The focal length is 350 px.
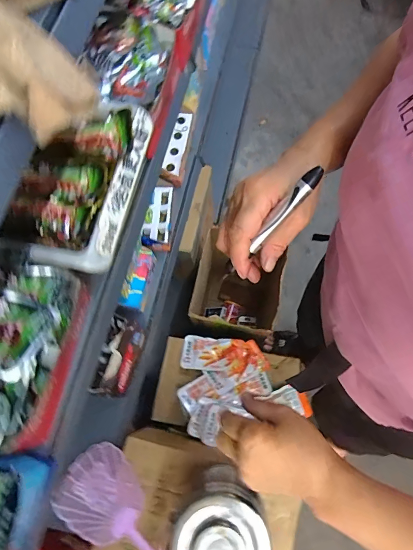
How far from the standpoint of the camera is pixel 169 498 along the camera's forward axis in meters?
0.635

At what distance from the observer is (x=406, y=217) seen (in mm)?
211

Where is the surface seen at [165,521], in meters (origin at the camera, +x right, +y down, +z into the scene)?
(-0.071, 0.452, 0.617)

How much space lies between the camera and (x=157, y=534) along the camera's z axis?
607 mm

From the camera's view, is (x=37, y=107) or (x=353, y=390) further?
(x=353, y=390)

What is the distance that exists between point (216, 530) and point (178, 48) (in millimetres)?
752

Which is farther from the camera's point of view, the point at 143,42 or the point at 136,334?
the point at 136,334

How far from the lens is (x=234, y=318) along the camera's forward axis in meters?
1.249

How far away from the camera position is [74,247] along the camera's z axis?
437 millimetres

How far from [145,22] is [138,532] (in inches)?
34.43

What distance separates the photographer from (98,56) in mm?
553

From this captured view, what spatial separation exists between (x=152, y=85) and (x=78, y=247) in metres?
0.284

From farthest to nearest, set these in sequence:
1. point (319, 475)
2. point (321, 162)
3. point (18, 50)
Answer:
point (321, 162) > point (319, 475) > point (18, 50)

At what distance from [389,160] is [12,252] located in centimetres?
39.2

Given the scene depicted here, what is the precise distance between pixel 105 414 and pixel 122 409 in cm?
4.6

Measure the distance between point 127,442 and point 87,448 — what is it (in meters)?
0.080

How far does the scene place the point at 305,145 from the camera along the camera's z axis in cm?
31.9

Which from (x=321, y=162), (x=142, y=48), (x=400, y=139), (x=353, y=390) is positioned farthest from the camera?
(x=142, y=48)

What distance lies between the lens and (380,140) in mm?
233

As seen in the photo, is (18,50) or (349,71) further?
(349,71)

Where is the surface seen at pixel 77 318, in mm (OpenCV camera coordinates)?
(-171, 61, 471)

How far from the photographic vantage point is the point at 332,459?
0.917 ft

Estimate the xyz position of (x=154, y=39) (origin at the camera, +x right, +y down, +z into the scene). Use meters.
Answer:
(-0.083, -0.386, 0.585)
